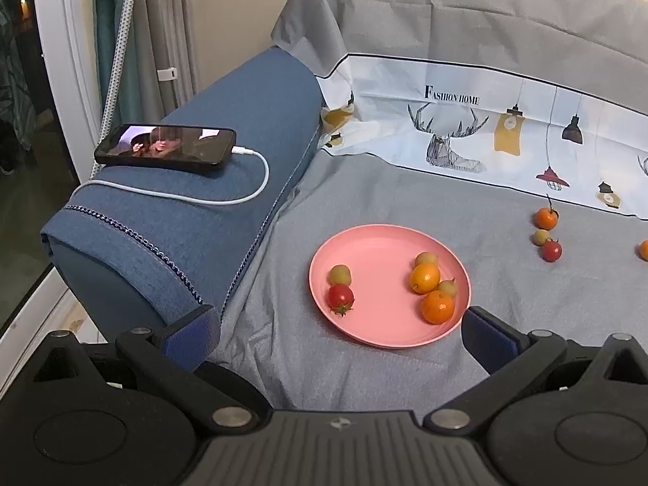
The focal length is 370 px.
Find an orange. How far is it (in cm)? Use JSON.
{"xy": [426, 276], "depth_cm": 44.0}
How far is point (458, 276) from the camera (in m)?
0.460
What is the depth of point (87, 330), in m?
0.813
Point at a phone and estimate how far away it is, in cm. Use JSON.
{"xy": [198, 150], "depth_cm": 37.4}
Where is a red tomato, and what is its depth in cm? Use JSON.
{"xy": [340, 296], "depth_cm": 41.4}
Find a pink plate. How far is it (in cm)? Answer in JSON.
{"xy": [384, 317], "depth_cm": 42.0}
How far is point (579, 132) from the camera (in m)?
0.730
